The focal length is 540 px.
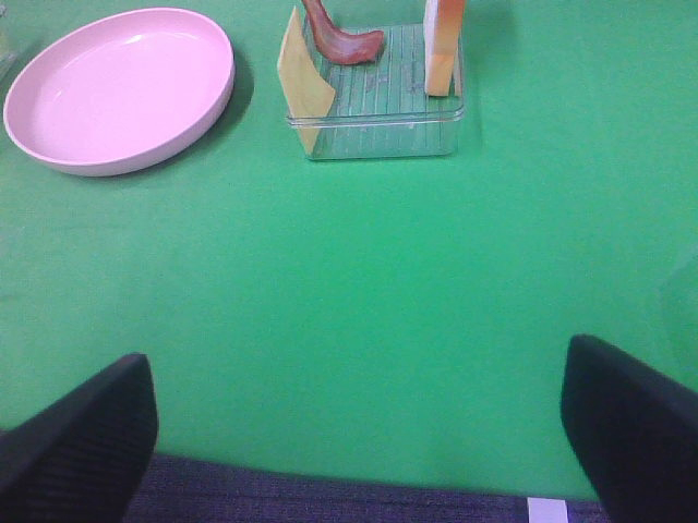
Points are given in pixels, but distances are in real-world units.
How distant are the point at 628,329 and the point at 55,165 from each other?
1.440 ft

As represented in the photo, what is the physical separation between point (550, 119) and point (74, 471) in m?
0.431

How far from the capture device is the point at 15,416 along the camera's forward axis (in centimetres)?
35.4

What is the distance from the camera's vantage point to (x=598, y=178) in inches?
15.91

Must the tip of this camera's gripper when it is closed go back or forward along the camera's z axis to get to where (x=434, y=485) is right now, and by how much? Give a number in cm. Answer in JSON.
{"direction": "forward", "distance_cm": 18.1}

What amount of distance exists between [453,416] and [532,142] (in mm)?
228

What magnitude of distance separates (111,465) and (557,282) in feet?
1.039

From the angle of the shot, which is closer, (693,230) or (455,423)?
(455,423)

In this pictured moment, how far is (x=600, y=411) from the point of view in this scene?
10.4 centimetres

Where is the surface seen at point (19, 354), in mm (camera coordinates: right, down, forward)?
(-227, 77, 379)

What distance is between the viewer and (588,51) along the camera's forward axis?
480 mm

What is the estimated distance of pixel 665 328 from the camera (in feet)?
1.096

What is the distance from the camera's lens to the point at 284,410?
335mm

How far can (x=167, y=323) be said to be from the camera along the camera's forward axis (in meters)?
0.379

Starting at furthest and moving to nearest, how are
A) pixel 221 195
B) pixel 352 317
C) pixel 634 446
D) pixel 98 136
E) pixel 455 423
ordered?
1. pixel 98 136
2. pixel 221 195
3. pixel 352 317
4. pixel 455 423
5. pixel 634 446

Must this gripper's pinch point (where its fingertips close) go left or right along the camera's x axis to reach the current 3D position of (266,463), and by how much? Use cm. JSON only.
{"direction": "left", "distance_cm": 4.8}

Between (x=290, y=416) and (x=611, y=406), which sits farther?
(x=290, y=416)

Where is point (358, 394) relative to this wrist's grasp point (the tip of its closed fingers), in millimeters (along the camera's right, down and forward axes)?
(5, 62, 214)

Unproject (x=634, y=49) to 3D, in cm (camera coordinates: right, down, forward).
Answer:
(24.6, -16.7, 47.5)

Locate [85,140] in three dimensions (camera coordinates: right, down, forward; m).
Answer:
(-0.234, -0.091, 0.488)

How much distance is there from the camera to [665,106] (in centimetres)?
43.5

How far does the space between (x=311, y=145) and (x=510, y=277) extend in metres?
0.185

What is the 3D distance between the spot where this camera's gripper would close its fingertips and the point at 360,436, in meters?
0.217

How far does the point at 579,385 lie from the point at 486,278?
26.0 centimetres

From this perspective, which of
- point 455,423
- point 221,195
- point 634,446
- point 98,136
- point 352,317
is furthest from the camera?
point 98,136

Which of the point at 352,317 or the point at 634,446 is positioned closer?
the point at 634,446

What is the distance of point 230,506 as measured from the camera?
74.8 cm
